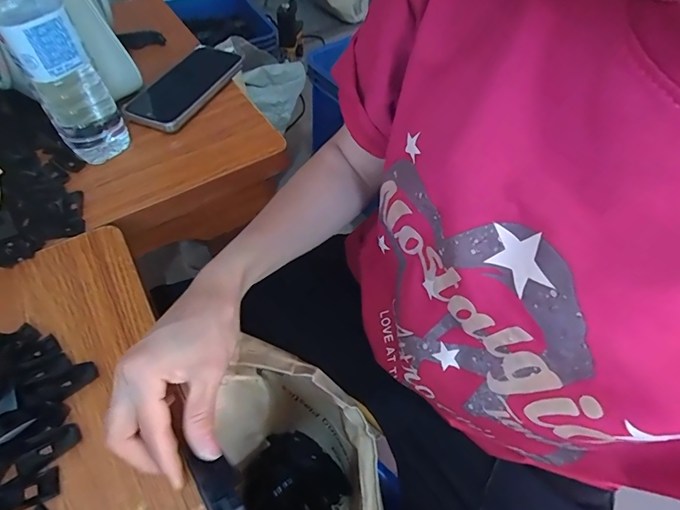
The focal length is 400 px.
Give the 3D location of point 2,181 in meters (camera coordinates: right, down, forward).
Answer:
(-0.338, -0.074, 0.369)

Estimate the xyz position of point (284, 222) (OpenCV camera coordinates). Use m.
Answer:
(-0.046, -0.027, 0.323)

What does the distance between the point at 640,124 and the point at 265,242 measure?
0.754 feet

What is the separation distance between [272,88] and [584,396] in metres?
0.902

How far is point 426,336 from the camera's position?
1.017 ft

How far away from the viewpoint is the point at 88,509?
242 millimetres

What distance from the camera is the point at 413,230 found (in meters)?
0.282

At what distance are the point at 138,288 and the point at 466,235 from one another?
27.5 cm

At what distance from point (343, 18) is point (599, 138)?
1.753 m

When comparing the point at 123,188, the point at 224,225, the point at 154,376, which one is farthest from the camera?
the point at 224,225

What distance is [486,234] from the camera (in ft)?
0.727

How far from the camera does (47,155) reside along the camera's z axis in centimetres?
42.6

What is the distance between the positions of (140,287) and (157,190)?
12.1 centimetres

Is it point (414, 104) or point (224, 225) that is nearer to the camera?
point (414, 104)

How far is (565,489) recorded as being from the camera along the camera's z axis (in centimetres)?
35.9

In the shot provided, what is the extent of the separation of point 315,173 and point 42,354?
265 millimetres

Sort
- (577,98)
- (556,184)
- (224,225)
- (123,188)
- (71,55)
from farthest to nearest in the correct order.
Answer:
(224,225) → (123,188) → (71,55) → (556,184) → (577,98)

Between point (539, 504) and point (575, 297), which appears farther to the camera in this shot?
point (539, 504)

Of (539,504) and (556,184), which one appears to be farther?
(539,504)

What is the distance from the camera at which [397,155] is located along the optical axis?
27.4 cm

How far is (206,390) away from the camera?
24.1cm

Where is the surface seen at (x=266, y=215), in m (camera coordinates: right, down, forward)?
(-0.062, -0.033, 0.324)

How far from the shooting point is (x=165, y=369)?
0.752 ft
